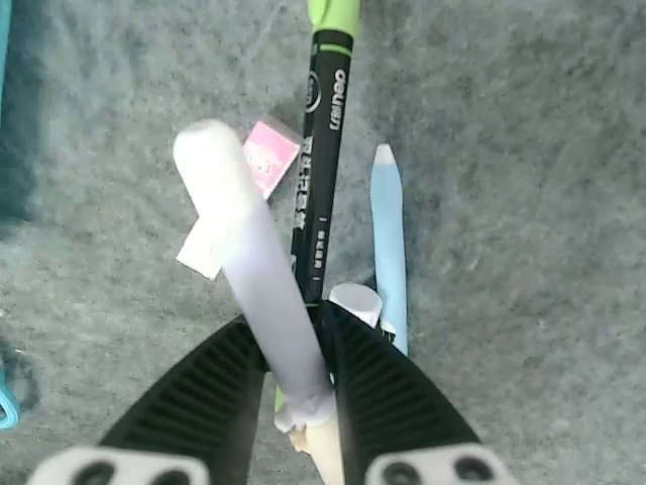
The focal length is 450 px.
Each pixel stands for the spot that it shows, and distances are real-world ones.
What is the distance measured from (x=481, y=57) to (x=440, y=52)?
0.044ft

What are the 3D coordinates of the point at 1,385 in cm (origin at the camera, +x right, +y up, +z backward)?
(-15.0, -6.4, -20.5)

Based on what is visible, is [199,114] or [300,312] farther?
[199,114]

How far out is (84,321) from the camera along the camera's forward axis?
197 millimetres

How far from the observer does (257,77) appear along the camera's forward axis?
15.2 centimetres

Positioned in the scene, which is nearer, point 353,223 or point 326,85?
point 326,85

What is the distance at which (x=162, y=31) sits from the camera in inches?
5.79

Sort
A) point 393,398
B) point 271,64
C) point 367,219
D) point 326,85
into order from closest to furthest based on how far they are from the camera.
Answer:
point 393,398 < point 326,85 < point 271,64 < point 367,219

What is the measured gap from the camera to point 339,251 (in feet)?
0.586

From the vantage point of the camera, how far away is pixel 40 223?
177 mm

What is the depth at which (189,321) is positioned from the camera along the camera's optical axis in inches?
7.72

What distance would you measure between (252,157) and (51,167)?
79 mm

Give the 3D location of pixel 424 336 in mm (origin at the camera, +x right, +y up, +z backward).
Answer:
(39, -40, -195)

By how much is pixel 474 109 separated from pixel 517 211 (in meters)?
0.042

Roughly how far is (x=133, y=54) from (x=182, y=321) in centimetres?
10.6

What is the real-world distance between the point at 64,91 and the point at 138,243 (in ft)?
0.194

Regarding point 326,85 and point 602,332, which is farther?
point 602,332

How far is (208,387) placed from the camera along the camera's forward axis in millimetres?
94

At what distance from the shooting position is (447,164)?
16.2cm

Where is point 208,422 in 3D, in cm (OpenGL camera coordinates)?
(-2.4, -3.4, -8.6)

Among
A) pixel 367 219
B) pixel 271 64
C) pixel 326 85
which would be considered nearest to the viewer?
pixel 326 85

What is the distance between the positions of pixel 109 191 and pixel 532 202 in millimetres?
157

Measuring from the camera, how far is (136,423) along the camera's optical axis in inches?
3.23
